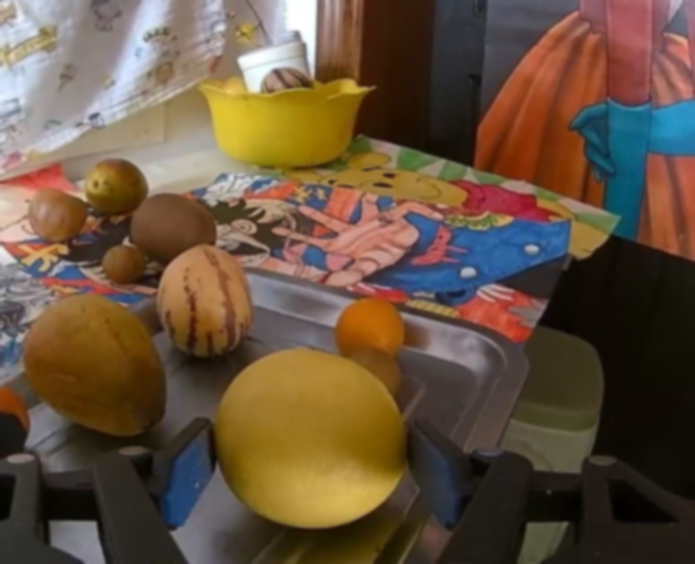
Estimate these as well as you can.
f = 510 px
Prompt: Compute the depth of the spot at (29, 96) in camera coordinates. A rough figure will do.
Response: 16 inches

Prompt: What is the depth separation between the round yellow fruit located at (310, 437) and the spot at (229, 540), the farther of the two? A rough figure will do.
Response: 1 inch

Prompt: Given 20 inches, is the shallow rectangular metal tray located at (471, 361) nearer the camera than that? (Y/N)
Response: Y

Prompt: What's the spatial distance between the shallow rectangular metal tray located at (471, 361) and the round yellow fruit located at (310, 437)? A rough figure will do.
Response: 5 inches

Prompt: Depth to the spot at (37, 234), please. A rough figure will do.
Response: 14 inches

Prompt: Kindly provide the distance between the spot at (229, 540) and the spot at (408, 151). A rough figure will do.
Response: 23 inches

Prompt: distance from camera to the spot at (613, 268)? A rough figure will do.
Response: 30 inches

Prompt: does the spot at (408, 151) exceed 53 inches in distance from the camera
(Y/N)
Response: N

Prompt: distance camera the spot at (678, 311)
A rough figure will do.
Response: 28 inches

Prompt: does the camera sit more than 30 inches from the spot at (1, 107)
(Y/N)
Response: N

